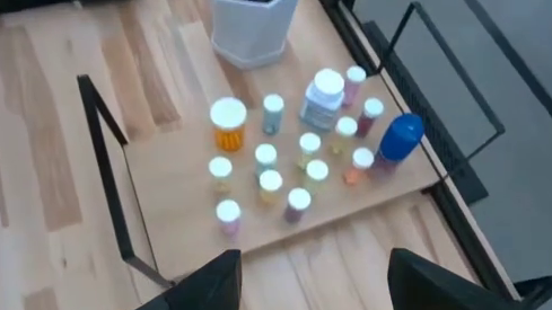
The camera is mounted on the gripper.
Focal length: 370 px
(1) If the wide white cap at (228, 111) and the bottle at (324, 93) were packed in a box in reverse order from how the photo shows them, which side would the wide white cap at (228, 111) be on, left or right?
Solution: right
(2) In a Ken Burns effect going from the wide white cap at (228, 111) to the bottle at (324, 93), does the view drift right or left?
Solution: right
